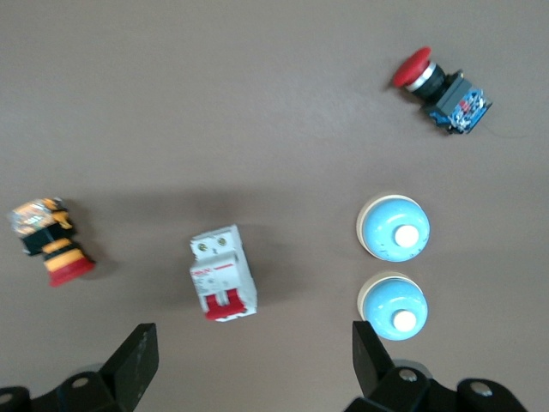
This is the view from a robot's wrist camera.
Which has more distance from the camera: the surface at (231,299) or the surface at (249,373)? Answer in a sentence.
Answer: Ranking the surface at (249,373) and the surface at (231,299) by depth, the farther comes out as the surface at (249,373).
How far is the surface at (284,154) located from the surface at (526,320)? Answer in a sentence.
Answer: Measured in 3D, the distance from the surface at (284,154) to the surface at (526,320) is 30.5 cm.
Check whether the distance from the camera to the surface at (302,48) is below 60 cm. Yes or no?
Answer: Yes.
I need to know: is the surface at (526,320) over 20 cm from the camera? Yes or no?
Answer: Yes.
What's the depth of the surface at (284,154) in this frame? Answer in a sentence.
Answer: The range from the camera to the surface at (284,154) is 31.1 cm.
How far is the surface at (163,399) from where the picture was taken? Tell me briefly.
Answer: The surface at (163,399) is at a depth of 35.0 cm.
